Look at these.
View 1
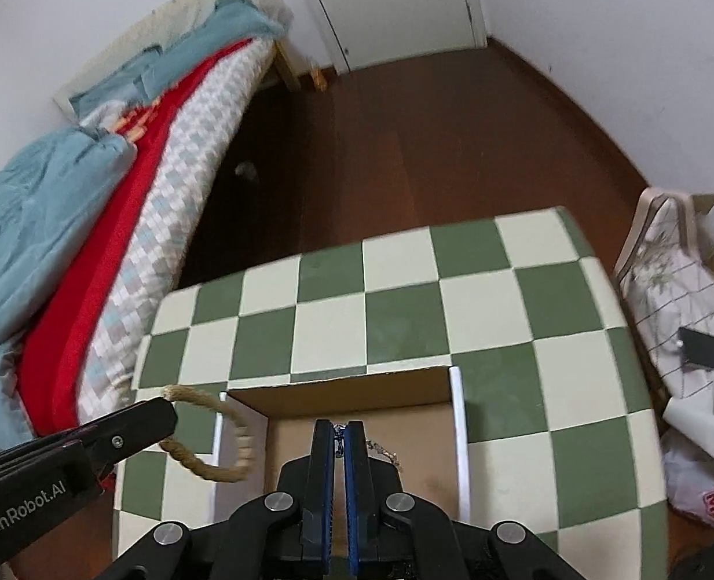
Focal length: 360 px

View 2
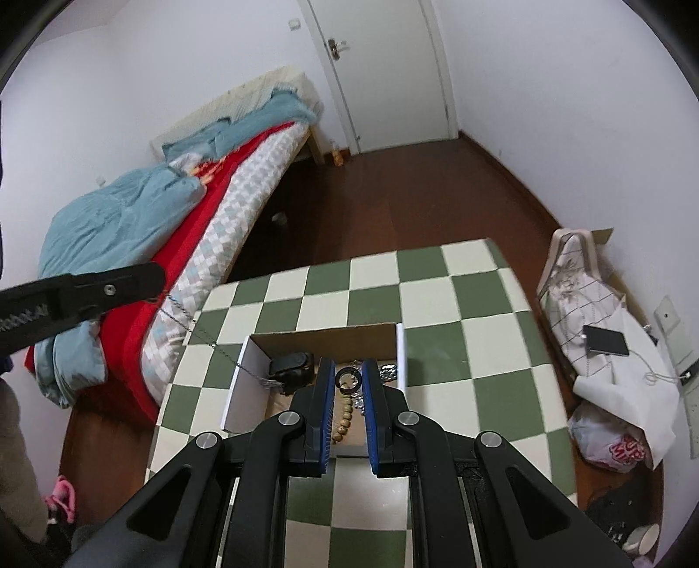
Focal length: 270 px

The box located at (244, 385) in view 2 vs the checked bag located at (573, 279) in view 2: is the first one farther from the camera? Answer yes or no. No.
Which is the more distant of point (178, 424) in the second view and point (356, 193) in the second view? I'd go with point (356, 193) in the second view.
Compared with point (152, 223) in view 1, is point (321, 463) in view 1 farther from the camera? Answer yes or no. No.
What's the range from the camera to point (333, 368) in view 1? Close to 32.6 cm.
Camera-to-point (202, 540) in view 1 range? 5.7 cm or so.
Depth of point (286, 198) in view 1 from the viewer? Around 127.7 cm.
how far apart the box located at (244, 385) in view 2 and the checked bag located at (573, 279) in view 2 Approximately 79.0 cm.
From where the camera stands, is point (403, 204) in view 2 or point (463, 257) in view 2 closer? Point (463, 257) in view 2 sits closer.
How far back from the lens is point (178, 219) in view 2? Looks like 70.7 cm.
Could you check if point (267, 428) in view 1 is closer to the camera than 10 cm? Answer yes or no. No.
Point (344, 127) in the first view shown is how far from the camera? Its depth is about 147.2 cm.
